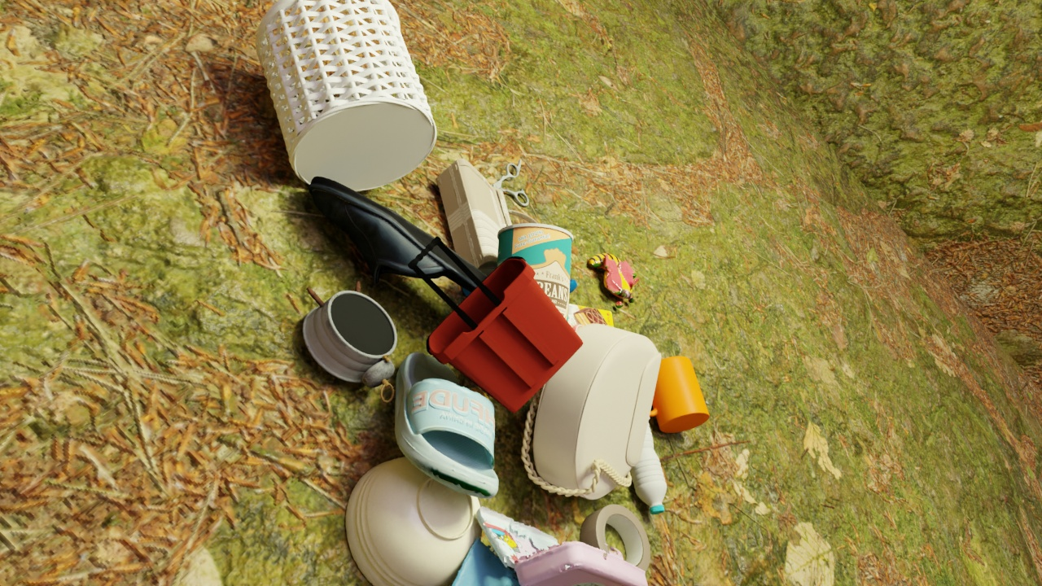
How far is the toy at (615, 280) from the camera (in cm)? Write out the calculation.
Edge pixels: (596, 254), (630, 302)
True span ~ 9.9 cm
Apparent span = sqrt((630 - 596)**2 + (302 - 254)**2) = 59 px
Focal length ~ 750 px
Distance from the camera = focal length * true span / apparent span = 750 * 9.9 / 59 = 125.8 cm
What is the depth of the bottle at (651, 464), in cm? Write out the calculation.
Edge pixels: (644, 436), (664, 510)
True span ~ 10.7 cm
Apparent span = sqrt((664 - 644)**2 + (510 - 436)**2) = 77 px
Distance from the camera = focal length * true span / apparent span = 750 * 10.7 / 77 = 104.2 cm
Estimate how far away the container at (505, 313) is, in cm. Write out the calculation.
Edge pixels: (420, 252), (551, 378)
True span ~ 20.0 cm
Apparent span = sqrt((551 - 420)**2 + (378 - 252)**2) = 182 px
Distance from the camera = focal length * true span / apparent span = 750 * 20.0 / 182 = 82.4 cm
